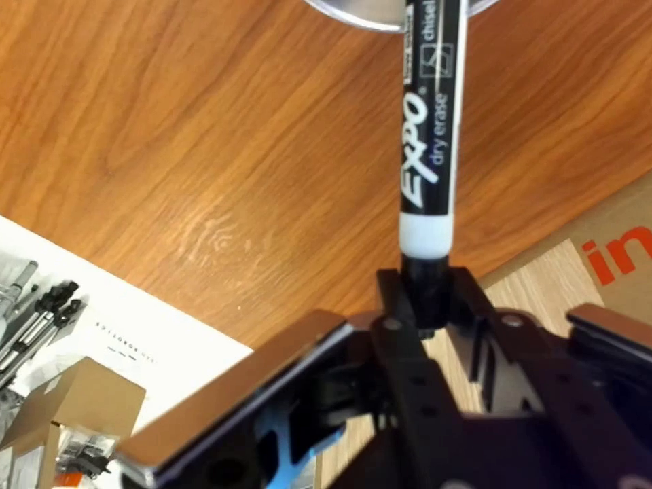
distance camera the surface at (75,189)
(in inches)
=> 11.5
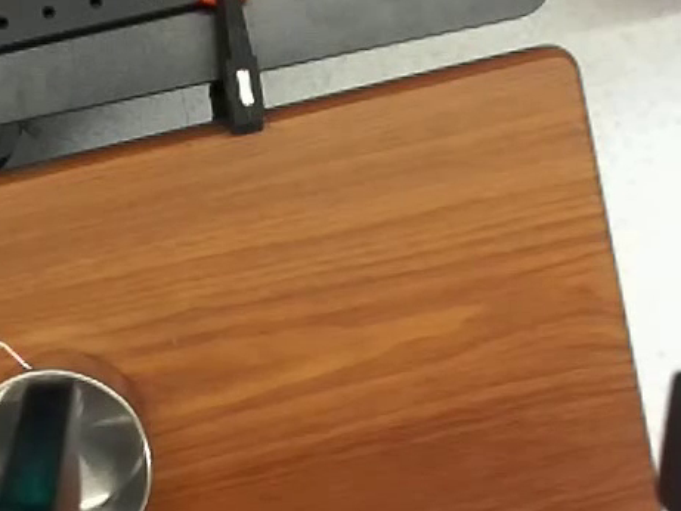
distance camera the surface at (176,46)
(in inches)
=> 22.9
